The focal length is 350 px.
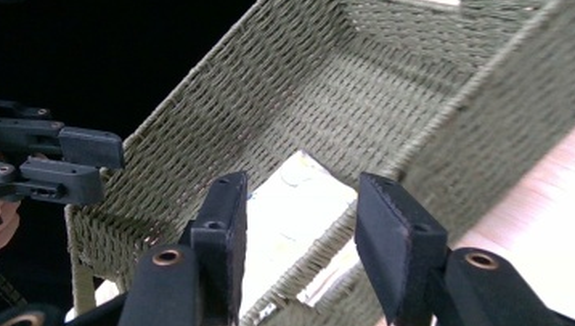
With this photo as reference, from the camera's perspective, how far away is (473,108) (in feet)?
0.622

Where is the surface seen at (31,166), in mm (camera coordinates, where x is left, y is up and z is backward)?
(138, -2, -179)

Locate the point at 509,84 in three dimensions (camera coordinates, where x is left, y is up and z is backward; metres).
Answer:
(-0.120, 0.042, -0.196)

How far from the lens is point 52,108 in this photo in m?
0.840

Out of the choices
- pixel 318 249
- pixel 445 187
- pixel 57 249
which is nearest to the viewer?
pixel 318 249

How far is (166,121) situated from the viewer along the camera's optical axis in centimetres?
36.7

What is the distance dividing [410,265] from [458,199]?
17.8 centimetres

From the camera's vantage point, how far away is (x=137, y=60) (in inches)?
34.66

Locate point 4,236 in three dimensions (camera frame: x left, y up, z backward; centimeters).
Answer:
(20.5, -5.3, -23.7)

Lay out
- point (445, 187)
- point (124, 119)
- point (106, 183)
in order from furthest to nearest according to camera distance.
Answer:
point (124, 119) → point (106, 183) → point (445, 187)

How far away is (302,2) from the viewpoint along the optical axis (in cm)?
38.7

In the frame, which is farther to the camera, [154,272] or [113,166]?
[113,166]

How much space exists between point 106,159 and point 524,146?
27.4 centimetres

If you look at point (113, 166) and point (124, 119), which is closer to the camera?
point (113, 166)

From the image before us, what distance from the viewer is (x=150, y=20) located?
855mm

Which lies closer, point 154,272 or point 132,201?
point 154,272

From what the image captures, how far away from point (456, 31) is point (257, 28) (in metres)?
0.190

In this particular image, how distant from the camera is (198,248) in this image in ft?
0.213

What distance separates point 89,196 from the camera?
7.50 inches

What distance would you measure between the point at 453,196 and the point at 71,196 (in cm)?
22.8

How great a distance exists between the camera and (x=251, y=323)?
17.9cm

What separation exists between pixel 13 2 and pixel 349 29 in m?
0.730

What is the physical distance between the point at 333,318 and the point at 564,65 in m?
0.206
